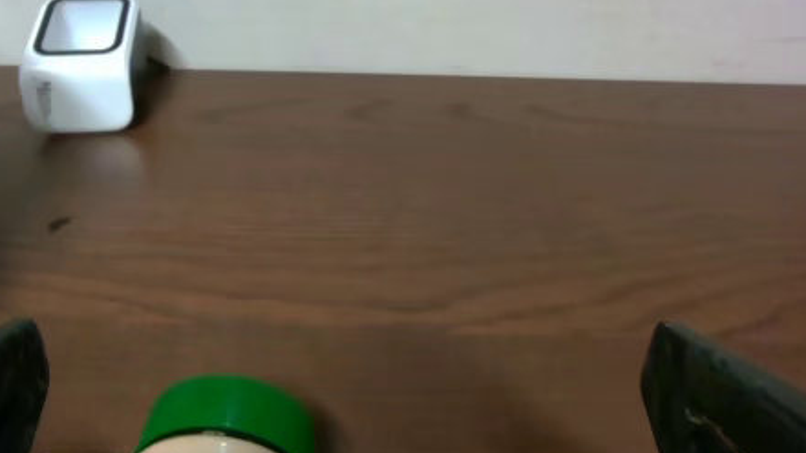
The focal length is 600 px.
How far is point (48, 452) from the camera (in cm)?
25.8
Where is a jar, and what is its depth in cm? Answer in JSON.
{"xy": [227, 437], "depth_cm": 19.4}
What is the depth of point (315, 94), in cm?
57.8
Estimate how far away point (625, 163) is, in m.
0.472
